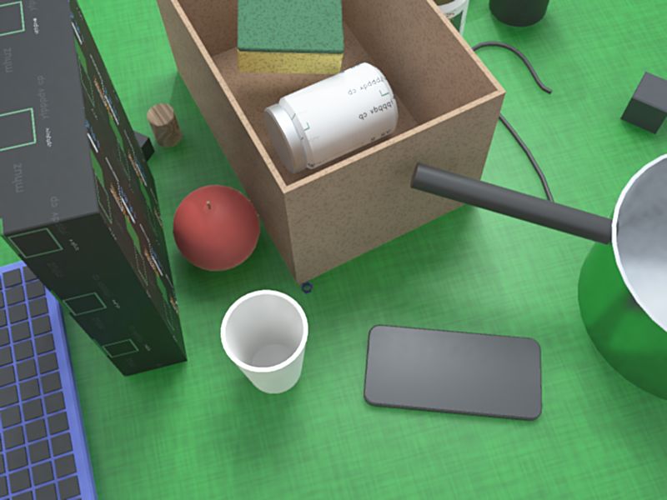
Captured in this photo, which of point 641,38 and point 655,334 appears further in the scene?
point 641,38

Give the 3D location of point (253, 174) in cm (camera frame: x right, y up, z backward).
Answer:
(-7.0, 6.7, -66.8)

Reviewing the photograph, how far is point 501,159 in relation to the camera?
784 millimetres

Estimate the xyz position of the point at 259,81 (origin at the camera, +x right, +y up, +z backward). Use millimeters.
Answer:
(-81, 186, -832)

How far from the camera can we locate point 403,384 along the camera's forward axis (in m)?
0.669

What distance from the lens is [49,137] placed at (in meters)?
0.471

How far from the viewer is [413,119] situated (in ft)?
2.642

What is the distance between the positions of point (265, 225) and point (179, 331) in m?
0.135

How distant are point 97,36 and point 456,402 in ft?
1.886

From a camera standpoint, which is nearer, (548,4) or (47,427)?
(47,427)

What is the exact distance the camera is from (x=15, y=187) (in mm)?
455

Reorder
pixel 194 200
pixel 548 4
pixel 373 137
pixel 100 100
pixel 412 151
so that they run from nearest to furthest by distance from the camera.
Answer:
1. pixel 100 100
2. pixel 412 151
3. pixel 194 200
4. pixel 373 137
5. pixel 548 4

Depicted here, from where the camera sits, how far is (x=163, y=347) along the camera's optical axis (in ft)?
2.132

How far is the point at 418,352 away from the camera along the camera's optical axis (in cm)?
68.2

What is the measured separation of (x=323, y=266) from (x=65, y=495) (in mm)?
297

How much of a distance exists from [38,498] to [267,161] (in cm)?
33.6

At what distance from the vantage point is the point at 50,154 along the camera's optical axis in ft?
1.526

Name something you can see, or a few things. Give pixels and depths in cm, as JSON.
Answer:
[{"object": "cup", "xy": [266, 339], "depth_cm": 68.3}, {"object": "phone", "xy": [453, 372], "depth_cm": 67.3}, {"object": "sponge", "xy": [290, 36], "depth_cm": 72.4}]
